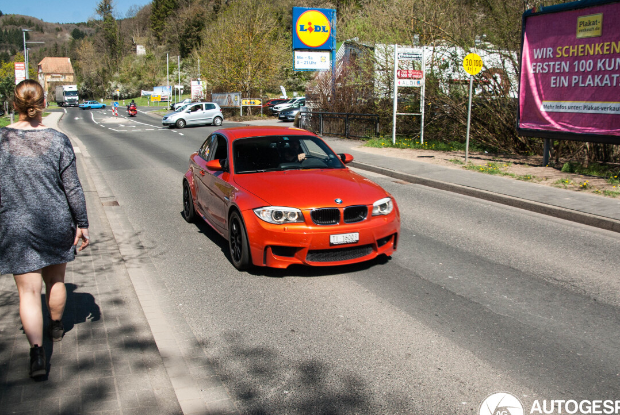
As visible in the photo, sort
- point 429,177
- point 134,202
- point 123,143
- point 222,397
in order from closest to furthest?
point 222,397 < point 134,202 < point 429,177 < point 123,143

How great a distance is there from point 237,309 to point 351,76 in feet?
65.7

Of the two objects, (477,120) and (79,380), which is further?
(477,120)

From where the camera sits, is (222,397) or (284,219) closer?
(222,397)

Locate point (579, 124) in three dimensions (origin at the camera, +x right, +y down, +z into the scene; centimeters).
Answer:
(585, -181, 1203)

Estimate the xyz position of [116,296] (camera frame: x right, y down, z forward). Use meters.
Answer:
(-1.81, 0.83, 5.05)

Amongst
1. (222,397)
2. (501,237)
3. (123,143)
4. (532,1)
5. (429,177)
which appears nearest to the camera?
(222,397)

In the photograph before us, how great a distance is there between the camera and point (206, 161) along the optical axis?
770 centimetres

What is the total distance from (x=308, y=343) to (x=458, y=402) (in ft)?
4.09

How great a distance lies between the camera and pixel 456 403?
3467 mm

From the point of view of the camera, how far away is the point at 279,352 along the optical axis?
413 cm

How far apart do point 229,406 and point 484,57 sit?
15154 mm

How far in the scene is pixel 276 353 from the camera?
162 inches

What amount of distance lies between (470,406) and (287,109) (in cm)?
3828

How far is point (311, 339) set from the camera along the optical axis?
4349mm

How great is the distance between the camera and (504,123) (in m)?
16.0

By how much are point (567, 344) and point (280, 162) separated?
12.7ft

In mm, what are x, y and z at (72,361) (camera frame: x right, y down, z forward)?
(-1656, 1078, 3760)

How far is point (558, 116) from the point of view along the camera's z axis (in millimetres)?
12626

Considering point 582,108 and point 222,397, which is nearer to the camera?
point 222,397

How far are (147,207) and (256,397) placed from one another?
274 inches

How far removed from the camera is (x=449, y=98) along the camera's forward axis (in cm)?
1800

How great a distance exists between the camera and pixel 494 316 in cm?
486
